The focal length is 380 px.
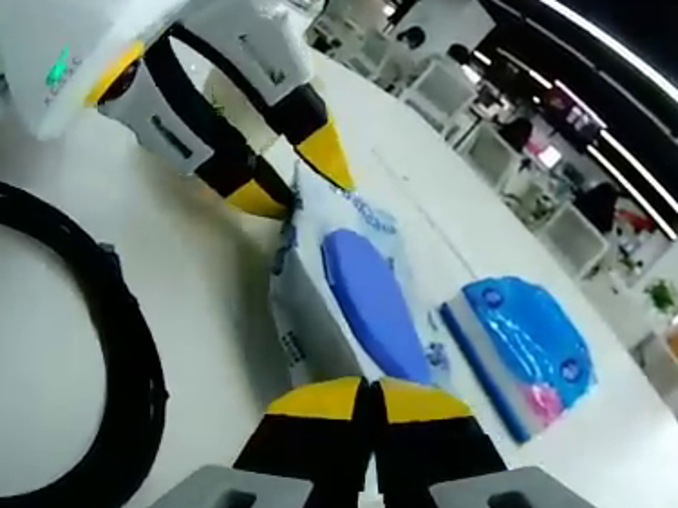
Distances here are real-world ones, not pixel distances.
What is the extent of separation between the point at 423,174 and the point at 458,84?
2.49 meters

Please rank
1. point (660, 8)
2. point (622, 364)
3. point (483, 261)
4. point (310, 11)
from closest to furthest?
point (310, 11), point (483, 261), point (622, 364), point (660, 8)

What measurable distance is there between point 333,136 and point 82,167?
0.458ft

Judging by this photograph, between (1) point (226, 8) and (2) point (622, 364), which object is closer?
(1) point (226, 8)

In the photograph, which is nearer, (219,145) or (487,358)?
(219,145)

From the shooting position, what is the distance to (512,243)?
66.4 centimetres

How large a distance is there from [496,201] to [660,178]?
4655 mm

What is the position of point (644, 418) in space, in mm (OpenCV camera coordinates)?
(518, 311, 470)

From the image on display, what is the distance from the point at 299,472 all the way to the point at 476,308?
23.8cm

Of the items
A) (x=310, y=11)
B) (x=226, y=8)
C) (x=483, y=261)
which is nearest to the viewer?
(x=226, y=8)

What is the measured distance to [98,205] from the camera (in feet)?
0.55

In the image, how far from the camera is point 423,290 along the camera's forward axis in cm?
32.0

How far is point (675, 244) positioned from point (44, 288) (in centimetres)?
549.9

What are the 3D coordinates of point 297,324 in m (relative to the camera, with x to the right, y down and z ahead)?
(-0.017, 0.029, 0.156)

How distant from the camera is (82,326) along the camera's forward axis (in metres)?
0.12

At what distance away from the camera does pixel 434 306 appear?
12.14 inches

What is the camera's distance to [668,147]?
3382 mm

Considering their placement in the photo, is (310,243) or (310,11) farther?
(310,11)

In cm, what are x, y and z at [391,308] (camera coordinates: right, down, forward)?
(2.5, 2.6, 18.3)

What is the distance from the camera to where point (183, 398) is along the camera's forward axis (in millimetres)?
134

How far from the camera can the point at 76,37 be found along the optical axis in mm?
63

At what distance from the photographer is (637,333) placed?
7.542 ft

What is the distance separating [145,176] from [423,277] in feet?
0.79
